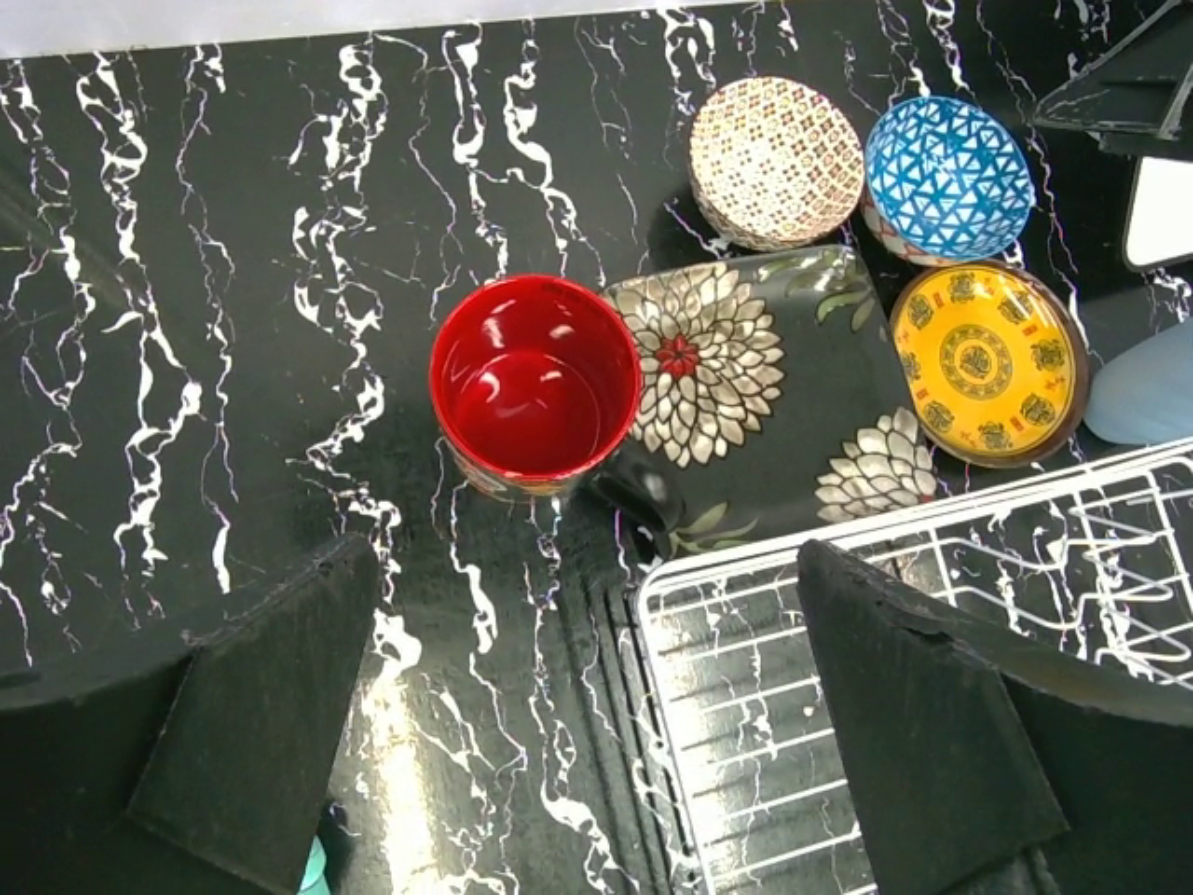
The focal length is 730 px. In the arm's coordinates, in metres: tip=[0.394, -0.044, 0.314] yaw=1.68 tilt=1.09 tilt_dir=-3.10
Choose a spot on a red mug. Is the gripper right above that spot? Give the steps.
Red mug: pixel (535, 373)
Where the gripper would land: (527, 594)
Offset right in the picture ≈ 0.001 m
Offset up in the picture ≈ 0.136 m
Picture right, in the arm's axes = (cos(yaw), sin(yaw)) = (cos(1.68), sin(1.68)) = (-0.109, 0.994)
Picture up, in the arm's axes = (-sin(yaw), cos(yaw)) = (-0.994, -0.109)
Move = offset right × picture right + offset up × picture up = 0.001 × (-0.109, 0.994) + 0.136 × (-0.994, -0.109) = (-0.135, -0.014) m
New position = tip + move = (0.394, -0.044) + (-0.135, -0.014) = (0.259, -0.058) m
Length of the move = √((-0.135)² + (-0.014)²) = 0.136 m
Lined up (within 0.02 m)? 0.136 ≥ 0.02, so no
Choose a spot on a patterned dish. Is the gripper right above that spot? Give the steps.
Patterned dish: pixel (776, 424)
Where the gripper would land: (527, 594)
Offset right in the picture ≈ 0.158 m
Offset up in the picture ≈ 0.111 m
Picture right, in the arm's axes = (cos(yaw), sin(yaw)) = (cos(1.68), sin(1.68)) = (-0.109, 0.994)
Picture up, in the arm's axes = (-sin(yaw), cos(yaw)) = (-0.994, -0.109)
Move = offset right × picture right + offset up × picture up = 0.158 × (-0.109, 0.994) + 0.111 × (-0.994, -0.109) = (-0.128, 0.145) m
New position = tip + move = (0.394, -0.044) + (-0.128, 0.145) = (0.266, 0.101) m
Length of the move = √((-0.128)² + 0.145²) = 0.193 m
Lined up (within 0.02 m)? 0.193 ≥ 0.02, so no
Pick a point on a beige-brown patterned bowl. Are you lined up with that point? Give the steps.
Beige-brown patterned bowl: pixel (776, 166)
Where the gripper would land: (527, 594)
Offset right in the picture ≈ 0.146 m
Offset up in the picture ≈ 0.267 m
Picture right, in the arm's axes = (cos(yaw), sin(yaw)) = (cos(1.68), sin(1.68)) = (-0.109, 0.994)
Picture up, in the arm's axes = (-sin(yaw), cos(yaw)) = (-0.994, -0.109)
Move = offset right × picture right + offset up × picture up = 0.146 × (-0.109, 0.994) + 0.267 × (-0.994, -0.109) = (-0.281, 0.116) m
New position = tip + move = (0.394, -0.044) + (-0.281, 0.116) = (0.113, 0.072) m
Length of the move = √((-0.281)² + 0.116²) = 0.304 m
Lined up (within 0.02 m)? 0.304 ≥ 0.02, so no
